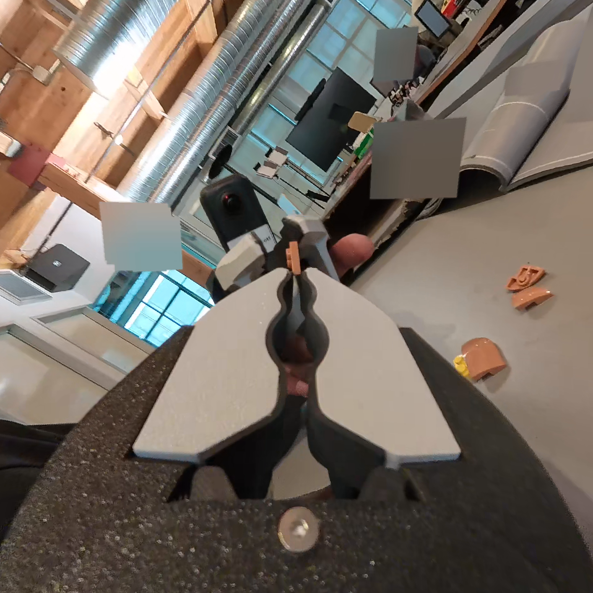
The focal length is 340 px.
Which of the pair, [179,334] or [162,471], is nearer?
[162,471]

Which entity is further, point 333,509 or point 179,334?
point 179,334

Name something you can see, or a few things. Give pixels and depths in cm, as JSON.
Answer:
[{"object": "small brown plate", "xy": [293, 259], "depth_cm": 14.4}]

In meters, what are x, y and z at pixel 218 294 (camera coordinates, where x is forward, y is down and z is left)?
(0.212, -0.001, 0.049)

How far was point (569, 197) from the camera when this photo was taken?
0.196 meters

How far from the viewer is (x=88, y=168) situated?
4.344m

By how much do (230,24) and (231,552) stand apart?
5.747m

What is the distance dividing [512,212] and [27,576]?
0.944 feet

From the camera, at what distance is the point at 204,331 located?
0.093 m

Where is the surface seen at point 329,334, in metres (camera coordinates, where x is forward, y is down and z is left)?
(0.093, 0.011, -0.009)

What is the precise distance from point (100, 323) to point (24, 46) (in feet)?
8.999

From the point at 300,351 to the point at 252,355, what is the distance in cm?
13.2

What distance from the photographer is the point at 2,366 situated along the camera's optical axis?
2.558 m

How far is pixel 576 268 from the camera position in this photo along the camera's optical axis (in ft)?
0.530

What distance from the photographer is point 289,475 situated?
0.293 meters

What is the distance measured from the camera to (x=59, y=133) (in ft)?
9.338

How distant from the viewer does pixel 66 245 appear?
13.862 feet
